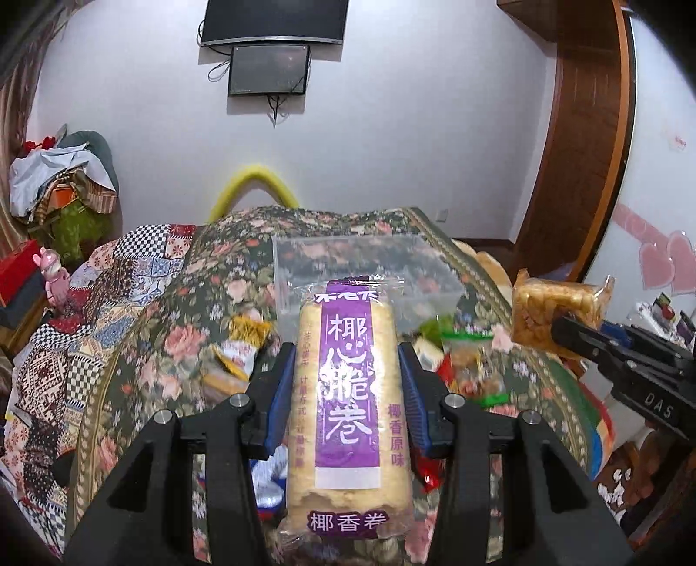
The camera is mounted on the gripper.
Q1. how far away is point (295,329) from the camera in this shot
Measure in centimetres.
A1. Point (295,329) sits about 30.4 cm away.

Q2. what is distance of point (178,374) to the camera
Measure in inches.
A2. Roughly 11.0 in.

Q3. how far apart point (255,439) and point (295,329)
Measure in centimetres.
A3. Looks like 24.4 cm.

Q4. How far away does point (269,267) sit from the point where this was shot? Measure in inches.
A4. I'd estimate 18.5 in.

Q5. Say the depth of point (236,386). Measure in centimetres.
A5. Depth: 25.3 cm.

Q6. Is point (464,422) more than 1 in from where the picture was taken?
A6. Yes.

